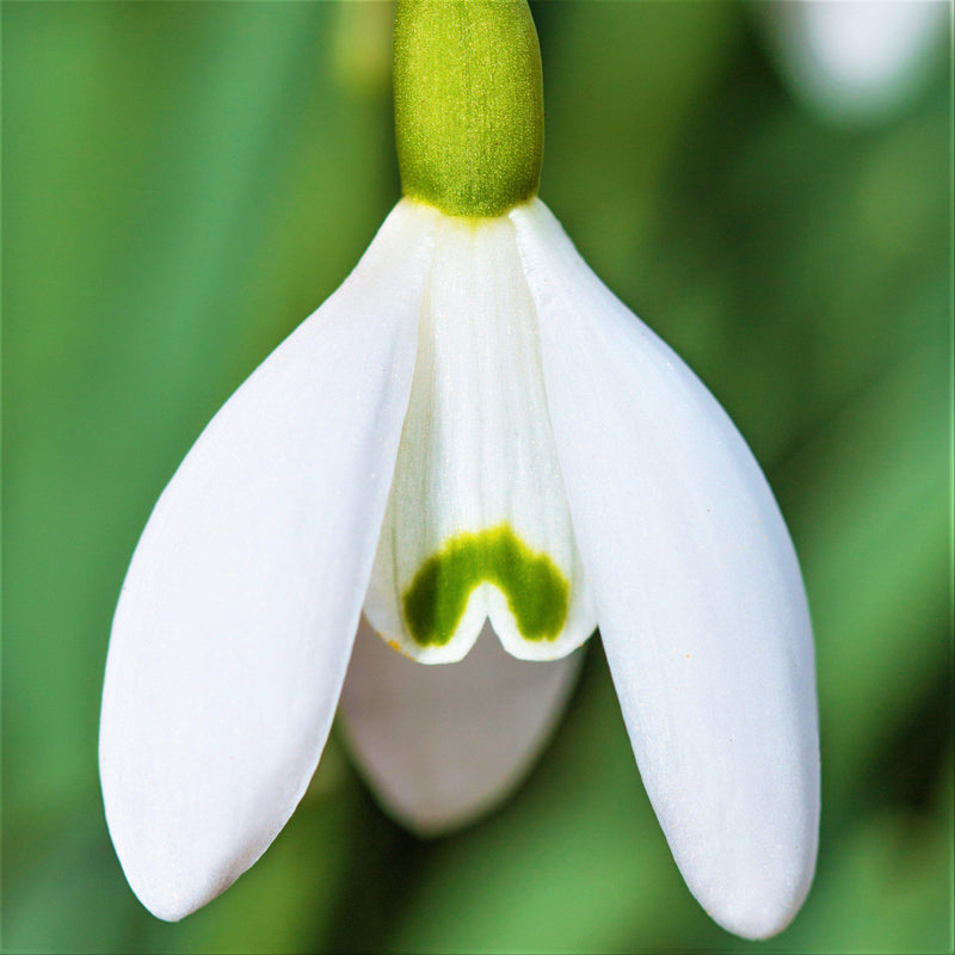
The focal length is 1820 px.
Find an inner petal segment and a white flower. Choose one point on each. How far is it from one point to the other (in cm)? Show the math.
Inner petal segment: pixel (476, 472), depth ≈ 4.9 cm
White flower: pixel (441, 540), depth ≈ 4.9 cm
Offset across the image ≈ 0.2 cm
Depth offset = 4.9 − 4.9 = 0.0 cm
Straight-line distance = √(offset across the image² + depth offset²) = √(0.2² + 0.0²) = 0.2 cm
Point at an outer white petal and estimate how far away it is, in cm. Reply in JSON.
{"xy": [684, 596], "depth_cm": 4.6}
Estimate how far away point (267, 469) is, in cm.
4.5
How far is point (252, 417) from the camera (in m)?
0.046
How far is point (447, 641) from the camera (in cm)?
4.9
